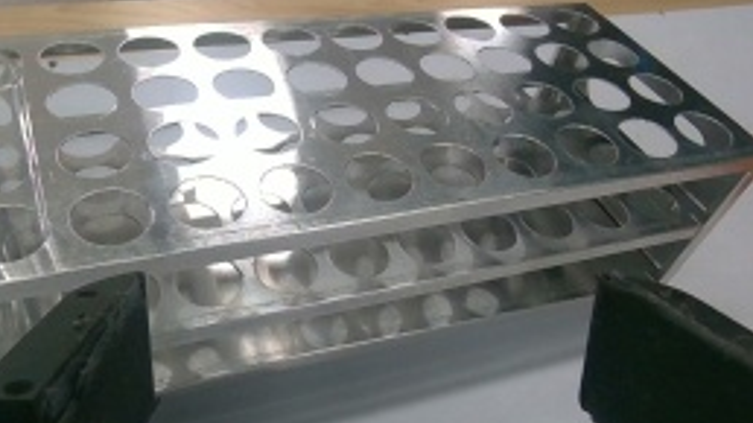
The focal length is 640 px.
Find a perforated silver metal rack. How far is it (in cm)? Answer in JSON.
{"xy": [366, 179], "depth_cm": 17.1}
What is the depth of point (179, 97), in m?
0.182
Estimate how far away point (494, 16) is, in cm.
23.8
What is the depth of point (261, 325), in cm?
17.8
